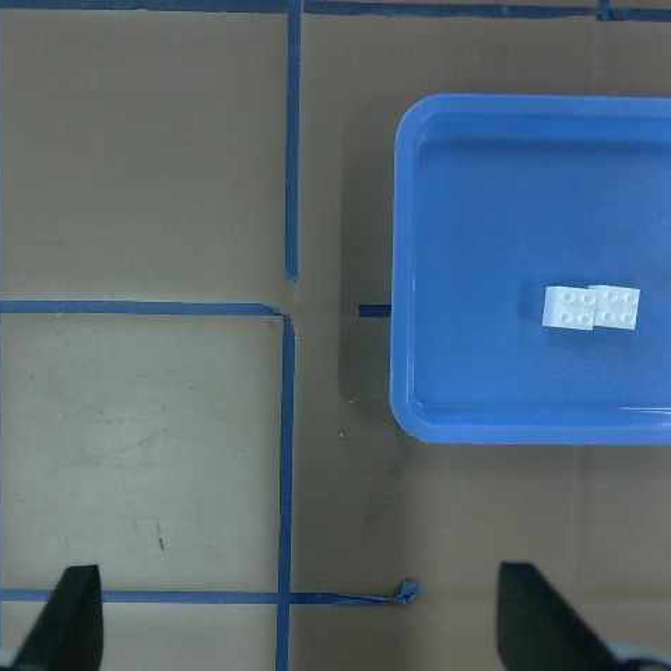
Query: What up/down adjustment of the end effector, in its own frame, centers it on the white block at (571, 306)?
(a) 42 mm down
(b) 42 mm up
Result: (b)
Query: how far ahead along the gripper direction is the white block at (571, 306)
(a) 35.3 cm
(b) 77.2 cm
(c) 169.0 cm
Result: (a)
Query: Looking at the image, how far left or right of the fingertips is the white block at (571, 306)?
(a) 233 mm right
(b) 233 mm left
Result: (a)
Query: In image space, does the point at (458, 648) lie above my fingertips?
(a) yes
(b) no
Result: (b)
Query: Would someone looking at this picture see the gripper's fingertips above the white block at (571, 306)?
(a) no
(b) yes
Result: (a)
